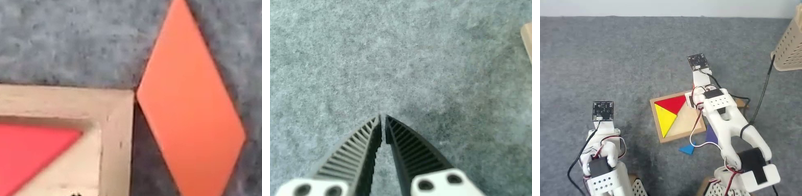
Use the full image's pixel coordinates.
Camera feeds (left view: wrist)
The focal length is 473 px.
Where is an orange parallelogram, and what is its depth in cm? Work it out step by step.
Location: (191, 117)
Edge pixels: (152, 132), (229, 96)
Apparent size = √((229 - 152)² + (132 - 96)²) = 85 px
Real size ≈ 2.7 cm
Distance from the camera = focal length × real size / apparent size = 473 × 2.7 / 85 = 15.0 cm
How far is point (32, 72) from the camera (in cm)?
15.4
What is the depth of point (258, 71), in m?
0.153
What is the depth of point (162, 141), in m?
0.149
